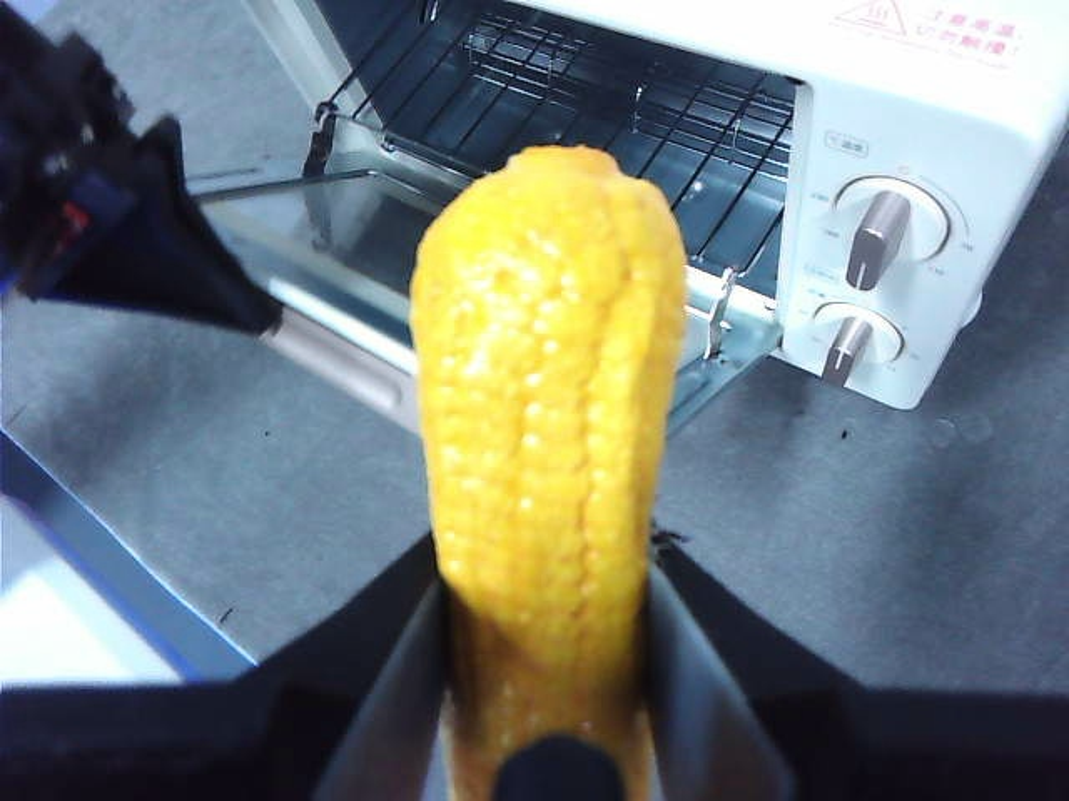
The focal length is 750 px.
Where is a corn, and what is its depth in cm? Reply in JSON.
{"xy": [547, 284], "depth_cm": 8.6}
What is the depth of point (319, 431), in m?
0.440
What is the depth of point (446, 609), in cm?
11.2
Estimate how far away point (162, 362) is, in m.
0.487
